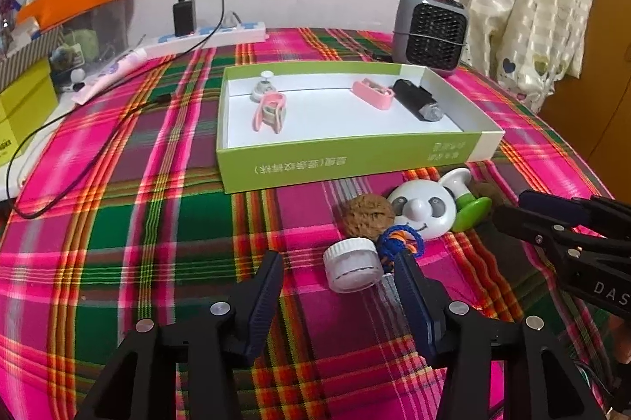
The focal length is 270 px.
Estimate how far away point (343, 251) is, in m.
0.123
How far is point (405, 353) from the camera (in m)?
0.111
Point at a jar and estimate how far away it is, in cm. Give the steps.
Pixel: (351, 262)
Opposite edges: (326, 273), (378, 256)
Size in pixels = √((378 - 326)² + (273 - 256)²) = 55 px
Physical size ≈ 2.6 cm
Depth = focal length · physical size / size in pixels = 270 · 2.6 / 55 = 12.8 cm
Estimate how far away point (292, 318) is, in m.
0.119
